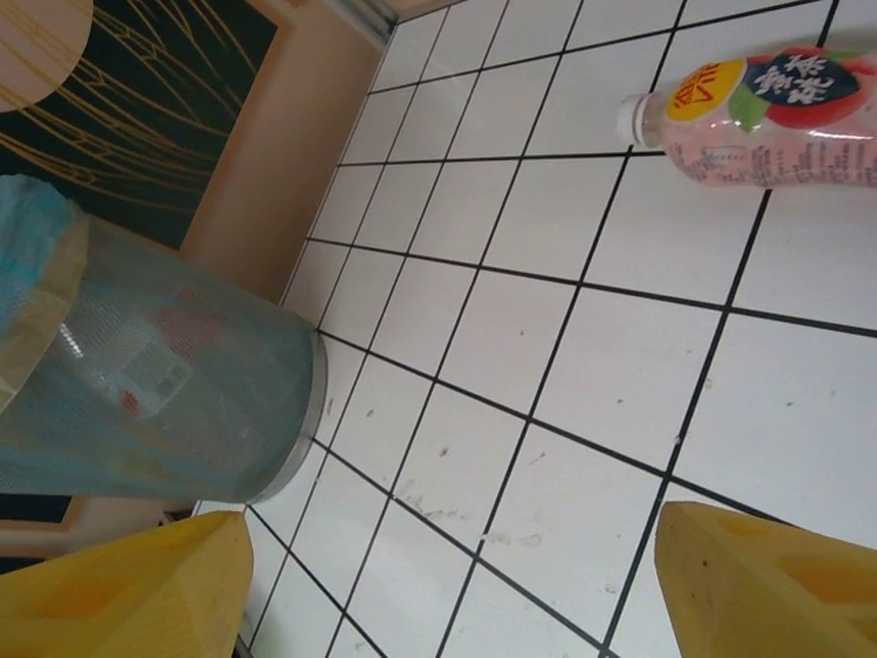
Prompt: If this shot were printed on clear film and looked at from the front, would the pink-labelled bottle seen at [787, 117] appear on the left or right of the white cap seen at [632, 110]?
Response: Right.

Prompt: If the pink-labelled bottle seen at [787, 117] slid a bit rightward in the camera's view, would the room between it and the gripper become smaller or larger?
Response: Larger.

